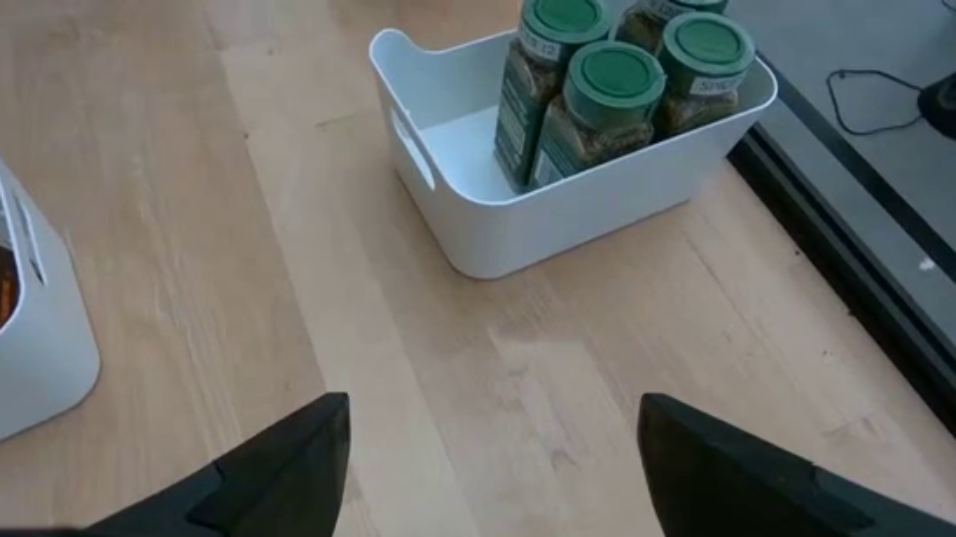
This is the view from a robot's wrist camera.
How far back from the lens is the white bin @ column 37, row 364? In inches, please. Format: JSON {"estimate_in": 9.9}
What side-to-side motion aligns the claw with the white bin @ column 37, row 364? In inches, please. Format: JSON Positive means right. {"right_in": -7.6}
